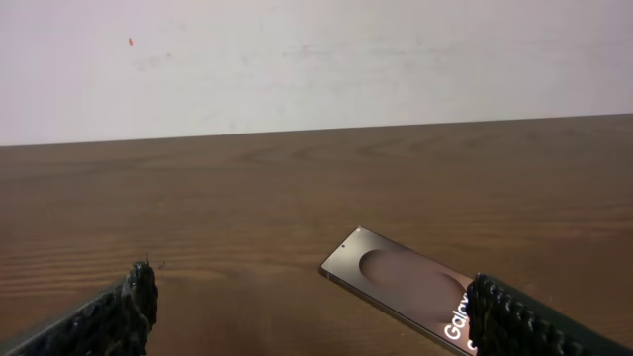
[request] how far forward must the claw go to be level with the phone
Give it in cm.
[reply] 14.6
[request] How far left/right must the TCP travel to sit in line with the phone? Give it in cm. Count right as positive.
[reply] 8.6
